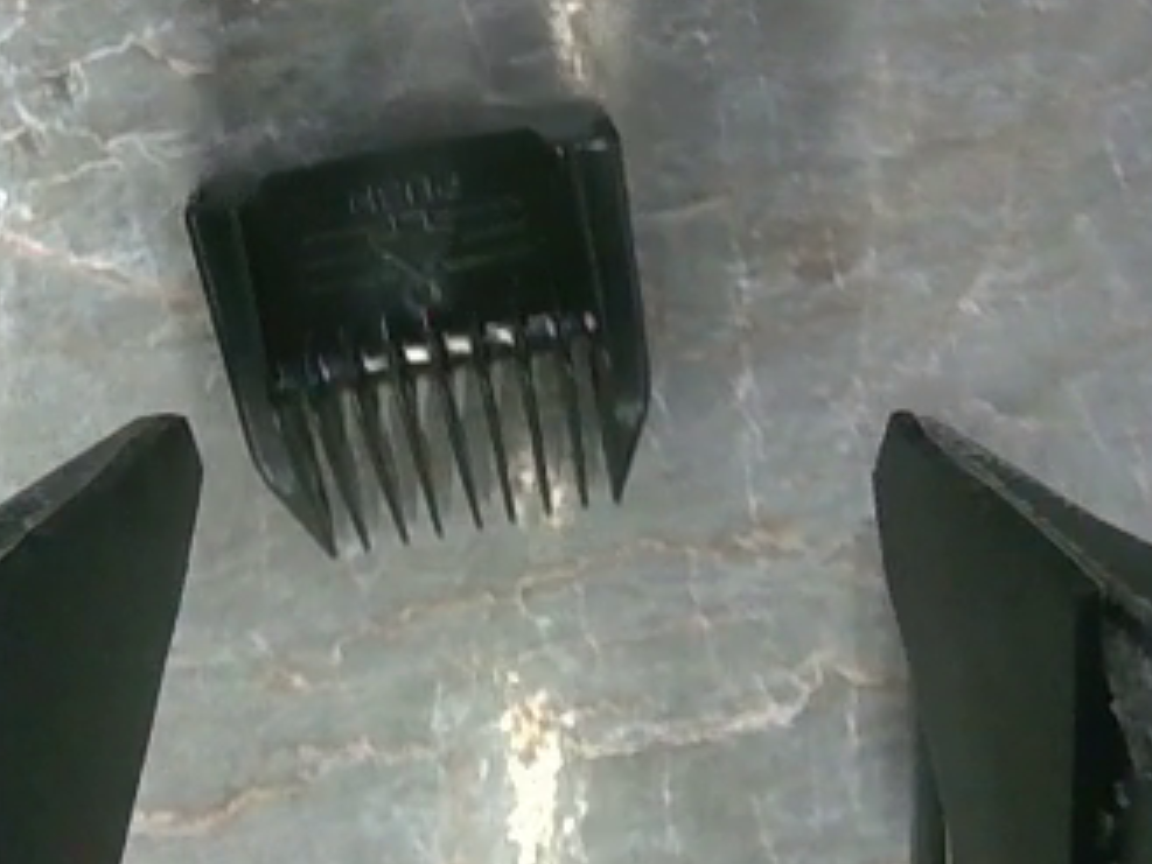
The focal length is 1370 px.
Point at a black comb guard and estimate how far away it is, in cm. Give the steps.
Pixel: (425, 306)
Edges: (229, 377), (638, 296)
Size in the image = √((638 − 229)² + (377 − 296)²) = 417 px
Real size ≈ 4.8 cm
Distance from the camera = focal length × real size ÷ size in the image = 1370 × 4.8 ÷ 417 = 15.8 cm
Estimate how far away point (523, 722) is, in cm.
19.4
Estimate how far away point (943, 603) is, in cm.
12.3
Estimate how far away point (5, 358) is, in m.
0.16
